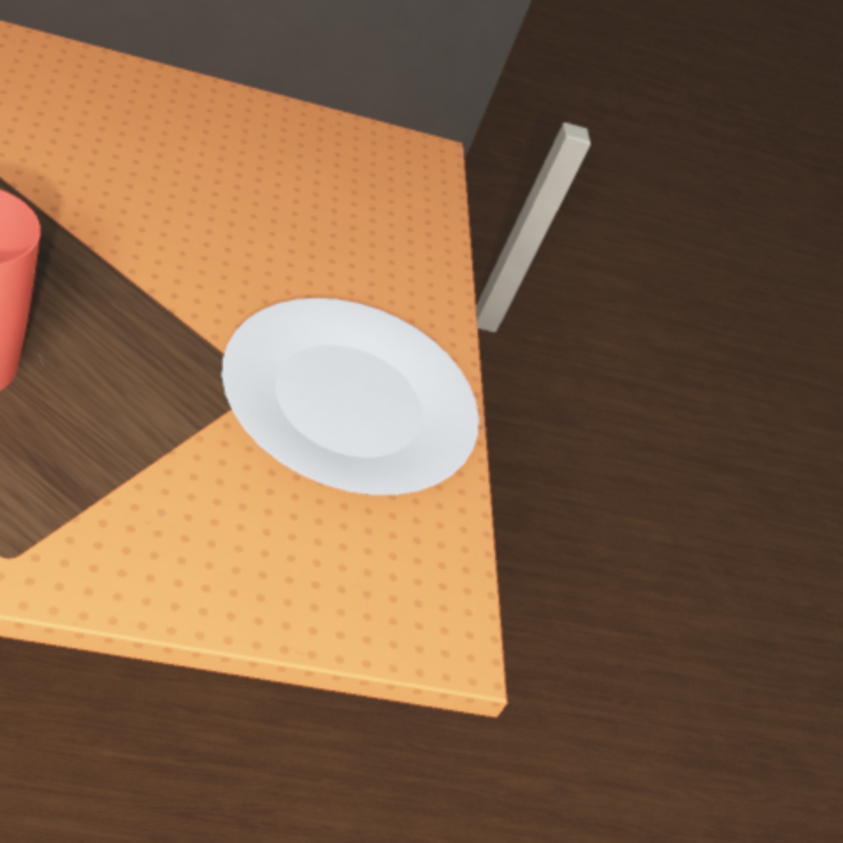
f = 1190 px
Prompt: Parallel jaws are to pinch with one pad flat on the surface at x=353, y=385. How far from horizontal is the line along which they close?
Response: Around 90 deg

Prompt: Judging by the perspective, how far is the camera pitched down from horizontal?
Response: Around 43 deg

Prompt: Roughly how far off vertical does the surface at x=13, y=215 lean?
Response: Around 0 deg

